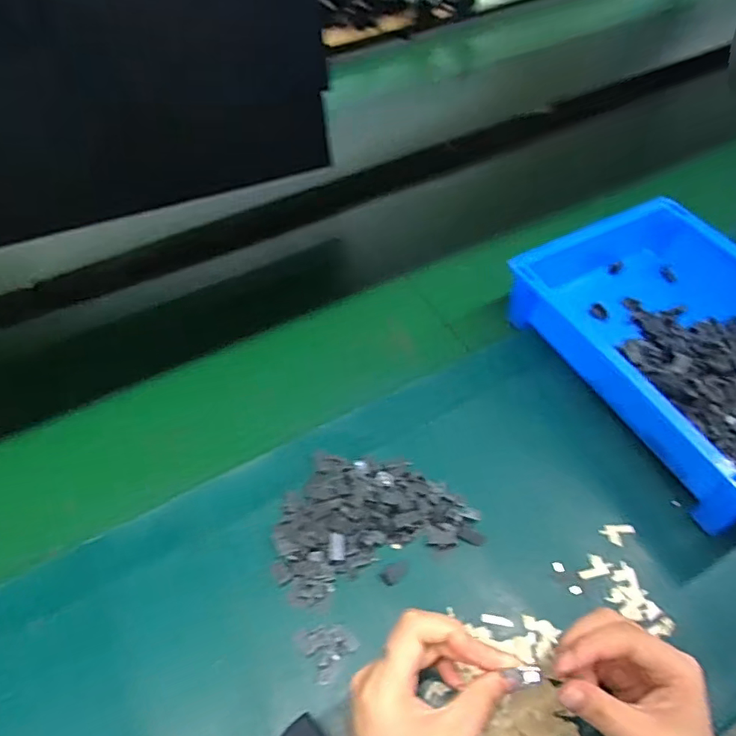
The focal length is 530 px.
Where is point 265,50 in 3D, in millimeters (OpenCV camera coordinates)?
(-104, -327, 614)

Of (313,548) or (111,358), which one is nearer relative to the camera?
(313,548)

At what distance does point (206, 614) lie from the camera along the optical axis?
14.91 inches

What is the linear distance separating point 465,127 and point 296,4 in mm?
311

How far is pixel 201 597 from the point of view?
385 mm

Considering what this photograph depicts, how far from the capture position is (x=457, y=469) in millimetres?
442

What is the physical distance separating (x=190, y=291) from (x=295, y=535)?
13.43 inches

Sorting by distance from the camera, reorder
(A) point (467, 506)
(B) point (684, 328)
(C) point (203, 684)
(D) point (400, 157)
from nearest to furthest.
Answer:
(C) point (203, 684) → (A) point (467, 506) → (B) point (684, 328) → (D) point (400, 157)

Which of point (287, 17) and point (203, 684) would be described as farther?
point (287, 17)

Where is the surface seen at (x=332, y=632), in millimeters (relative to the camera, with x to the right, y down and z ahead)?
(-25, 193, 365)

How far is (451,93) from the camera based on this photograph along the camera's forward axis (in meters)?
0.911

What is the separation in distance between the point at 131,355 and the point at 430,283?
35.0 centimetres

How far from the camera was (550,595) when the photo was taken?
381mm

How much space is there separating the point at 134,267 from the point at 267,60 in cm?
29.6

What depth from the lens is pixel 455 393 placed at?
50.5 cm

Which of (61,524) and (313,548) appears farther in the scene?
(61,524)

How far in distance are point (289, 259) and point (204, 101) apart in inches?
7.63

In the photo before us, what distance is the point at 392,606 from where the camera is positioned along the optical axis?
1.249ft

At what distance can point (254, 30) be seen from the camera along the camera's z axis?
603 mm

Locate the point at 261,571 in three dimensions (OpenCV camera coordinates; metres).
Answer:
(-0.080, 0.157, 0.394)

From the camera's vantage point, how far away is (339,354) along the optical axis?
545 mm

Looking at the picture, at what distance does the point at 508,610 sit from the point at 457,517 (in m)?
0.080

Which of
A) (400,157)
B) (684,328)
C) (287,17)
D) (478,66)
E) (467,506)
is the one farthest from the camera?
(478,66)
